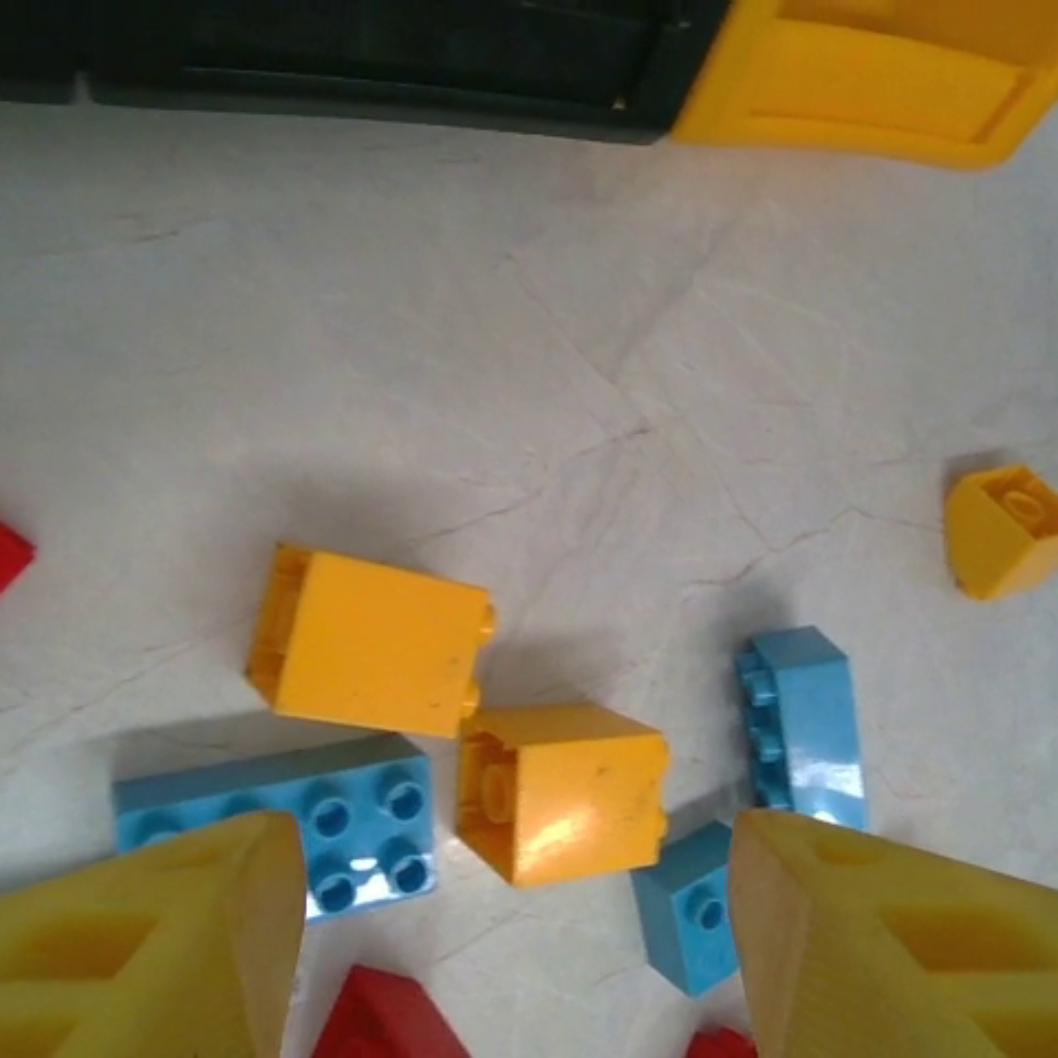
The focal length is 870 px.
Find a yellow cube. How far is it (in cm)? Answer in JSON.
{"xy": [560, 792], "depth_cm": 18.9}
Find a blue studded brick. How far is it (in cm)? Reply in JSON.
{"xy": [329, 818], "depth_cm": 17.8}
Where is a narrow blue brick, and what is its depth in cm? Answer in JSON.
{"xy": [803, 724], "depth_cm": 22.4}
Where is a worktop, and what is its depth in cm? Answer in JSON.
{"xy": [589, 331], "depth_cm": 22.3}
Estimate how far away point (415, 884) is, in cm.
18.5
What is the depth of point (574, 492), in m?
0.224
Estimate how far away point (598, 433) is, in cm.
22.6
